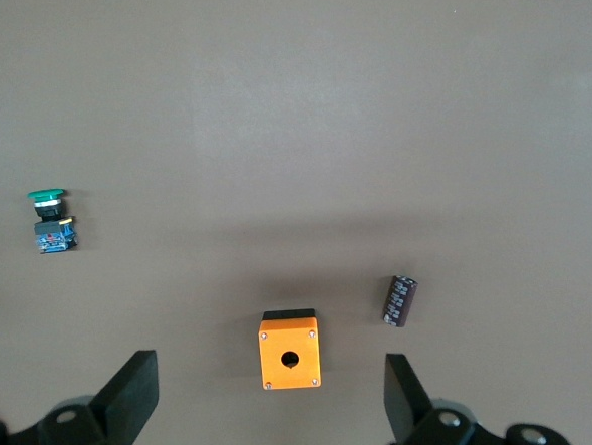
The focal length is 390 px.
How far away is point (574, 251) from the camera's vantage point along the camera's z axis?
0.512 meters

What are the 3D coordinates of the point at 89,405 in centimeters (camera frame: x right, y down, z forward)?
(-6.1, 5.4, 11.4)

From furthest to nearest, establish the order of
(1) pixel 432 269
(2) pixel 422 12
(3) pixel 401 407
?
(1) pixel 432 269 → (2) pixel 422 12 → (3) pixel 401 407

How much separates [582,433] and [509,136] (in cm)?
45.0

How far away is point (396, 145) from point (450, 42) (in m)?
0.138

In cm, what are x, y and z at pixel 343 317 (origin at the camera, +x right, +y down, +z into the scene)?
(6.6, 13.1, 53.3)

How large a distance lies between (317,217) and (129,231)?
0.249 metres

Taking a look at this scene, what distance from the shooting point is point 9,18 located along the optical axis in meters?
0.470

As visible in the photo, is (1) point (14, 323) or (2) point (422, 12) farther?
(1) point (14, 323)

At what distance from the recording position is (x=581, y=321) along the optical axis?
0.530m

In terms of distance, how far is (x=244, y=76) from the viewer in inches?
18.83

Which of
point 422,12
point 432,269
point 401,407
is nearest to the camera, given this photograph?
point 401,407

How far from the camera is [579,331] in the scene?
0.532 metres

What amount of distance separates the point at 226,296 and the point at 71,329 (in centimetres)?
22.3

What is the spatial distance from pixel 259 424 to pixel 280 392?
61 millimetres

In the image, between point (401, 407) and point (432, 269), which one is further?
point (432, 269)

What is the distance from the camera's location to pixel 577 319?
52.9cm

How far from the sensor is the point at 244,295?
0.528 meters

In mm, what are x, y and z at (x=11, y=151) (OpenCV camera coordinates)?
(-365, -92, 498)

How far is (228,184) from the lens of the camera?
50.2 cm

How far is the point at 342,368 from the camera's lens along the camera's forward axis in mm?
546

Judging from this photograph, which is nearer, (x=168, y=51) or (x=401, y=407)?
(x=401, y=407)

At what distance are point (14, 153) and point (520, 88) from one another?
2.122 ft
